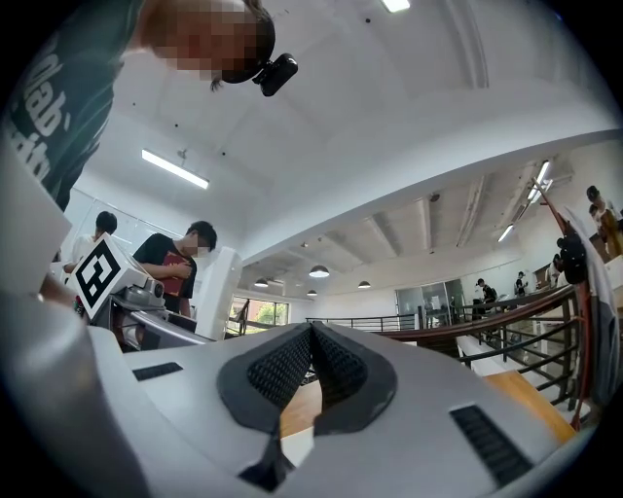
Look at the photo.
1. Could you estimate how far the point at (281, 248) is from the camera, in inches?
97.0 inches.
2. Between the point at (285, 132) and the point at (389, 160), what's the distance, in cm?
185.3 centimeters.
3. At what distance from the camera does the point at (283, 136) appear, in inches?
86.9 inches.
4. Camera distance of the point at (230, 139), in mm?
2154 millimeters.
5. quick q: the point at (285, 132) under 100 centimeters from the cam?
Nope.
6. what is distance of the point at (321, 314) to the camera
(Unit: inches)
297.6 inches.
